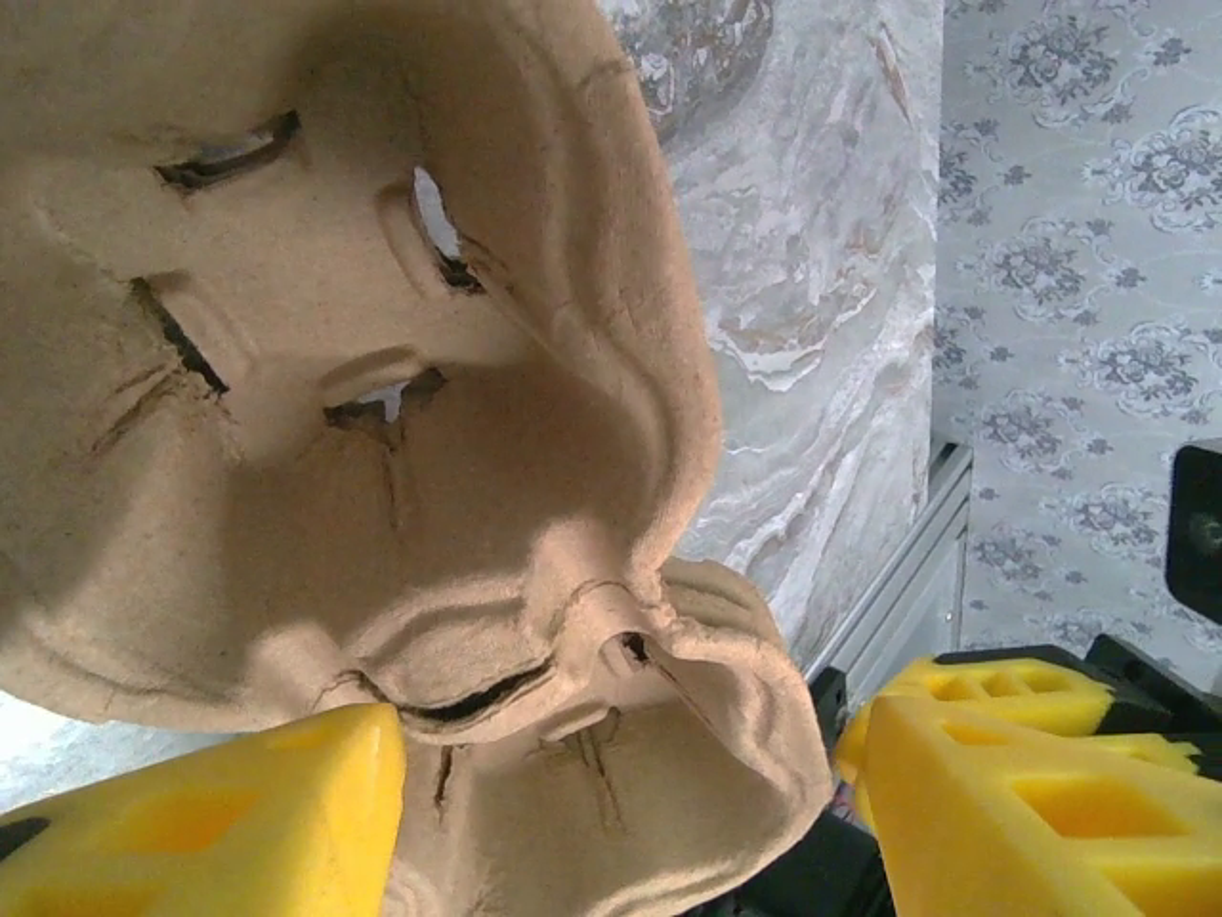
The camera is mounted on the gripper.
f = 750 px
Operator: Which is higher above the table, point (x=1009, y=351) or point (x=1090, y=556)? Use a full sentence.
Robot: Of point (x=1009, y=351) and point (x=1090, y=556), point (x=1090, y=556) is higher.
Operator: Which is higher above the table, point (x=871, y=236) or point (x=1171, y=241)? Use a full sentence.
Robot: Of point (x=871, y=236) and point (x=1171, y=241), point (x=1171, y=241) is higher.
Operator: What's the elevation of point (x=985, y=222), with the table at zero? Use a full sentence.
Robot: Point (x=985, y=222) is 0.0 cm above the table.
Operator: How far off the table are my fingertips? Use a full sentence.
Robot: To bring its tips level with the table, the hand must descend 10.1 cm.
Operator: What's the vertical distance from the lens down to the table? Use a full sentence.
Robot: The lens's height over the table is 15.0 cm.
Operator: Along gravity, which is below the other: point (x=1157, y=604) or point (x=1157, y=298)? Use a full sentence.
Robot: The one that's lower is point (x=1157, y=298).
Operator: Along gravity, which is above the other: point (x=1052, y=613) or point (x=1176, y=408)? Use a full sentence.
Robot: Of point (x=1052, y=613) and point (x=1176, y=408), point (x=1176, y=408) is higher.
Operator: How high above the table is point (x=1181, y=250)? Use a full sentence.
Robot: Measured up from the table, point (x=1181, y=250) is at 9.9 cm.
